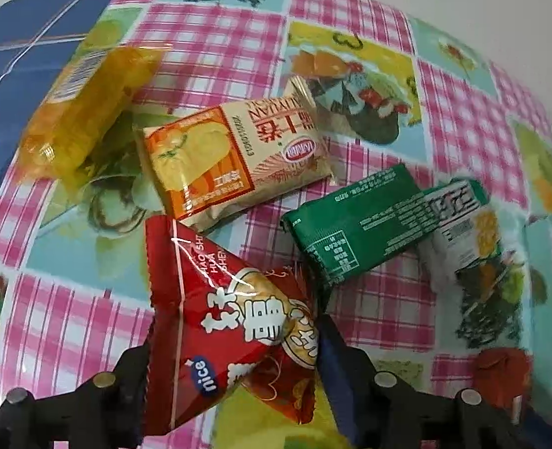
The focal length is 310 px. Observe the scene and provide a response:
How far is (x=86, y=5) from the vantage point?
0.742 feet

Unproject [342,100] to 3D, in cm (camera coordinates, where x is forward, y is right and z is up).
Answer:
(20.2, 4.8, 8.7)

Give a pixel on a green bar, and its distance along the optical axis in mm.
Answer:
(362, 225), 140 mm

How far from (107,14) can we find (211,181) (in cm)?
22.7

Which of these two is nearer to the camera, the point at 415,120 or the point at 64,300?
the point at 64,300

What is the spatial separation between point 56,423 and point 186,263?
6.5 cm

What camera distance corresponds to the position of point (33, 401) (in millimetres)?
53

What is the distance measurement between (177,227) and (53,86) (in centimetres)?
19.3

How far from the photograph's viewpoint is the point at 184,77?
0.622 feet

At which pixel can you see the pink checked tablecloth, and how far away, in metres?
[62,329], 0.123 metres

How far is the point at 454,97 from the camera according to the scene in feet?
0.759

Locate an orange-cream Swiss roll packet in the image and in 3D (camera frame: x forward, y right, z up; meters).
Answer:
[233, 160], at (0.140, -0.019, 0.030)

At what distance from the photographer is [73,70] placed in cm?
13.0

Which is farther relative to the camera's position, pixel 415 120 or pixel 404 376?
pixel 415 120

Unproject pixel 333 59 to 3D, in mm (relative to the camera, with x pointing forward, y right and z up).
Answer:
(215, 49, 130)

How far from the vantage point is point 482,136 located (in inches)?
8.79

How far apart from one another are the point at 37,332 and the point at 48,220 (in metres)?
0.065

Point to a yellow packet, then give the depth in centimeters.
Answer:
(88, 110), 12.9 centimeters

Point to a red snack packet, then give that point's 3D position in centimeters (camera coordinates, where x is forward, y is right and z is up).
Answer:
[233,329], at (9.0, -1.3, -3.2)

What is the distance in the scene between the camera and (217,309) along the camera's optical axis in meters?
0.092

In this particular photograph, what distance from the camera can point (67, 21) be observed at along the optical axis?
0.700ft
